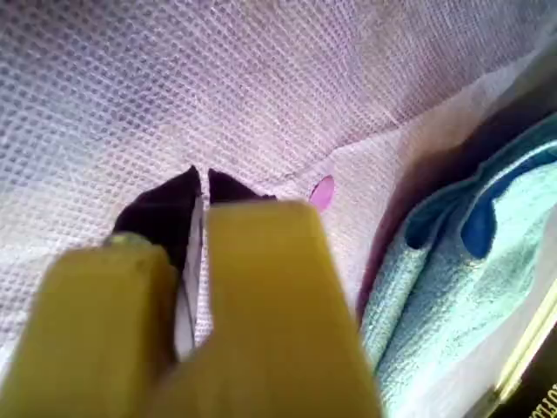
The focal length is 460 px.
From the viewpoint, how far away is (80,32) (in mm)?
72

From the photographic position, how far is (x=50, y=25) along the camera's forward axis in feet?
0.228

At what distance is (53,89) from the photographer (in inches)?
2.94

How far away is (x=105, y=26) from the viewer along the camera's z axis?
0.074 m

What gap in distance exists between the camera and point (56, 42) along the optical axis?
7.1 centimetres

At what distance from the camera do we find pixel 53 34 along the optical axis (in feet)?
0.230

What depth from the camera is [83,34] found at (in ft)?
0.238

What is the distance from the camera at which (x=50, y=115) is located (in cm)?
7.7

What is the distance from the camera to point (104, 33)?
7.4 centimetres
